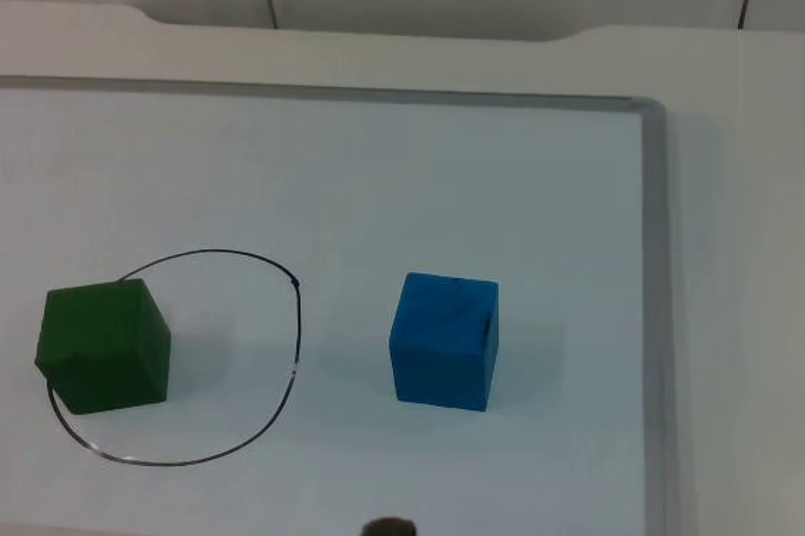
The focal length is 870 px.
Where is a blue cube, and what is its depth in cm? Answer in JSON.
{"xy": [445, 339], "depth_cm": 42.8}
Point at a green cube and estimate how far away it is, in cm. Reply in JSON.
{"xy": [103, 348], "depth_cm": 43.9}
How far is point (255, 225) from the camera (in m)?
0.568
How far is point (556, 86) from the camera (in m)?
0.662
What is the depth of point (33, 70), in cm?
70.6
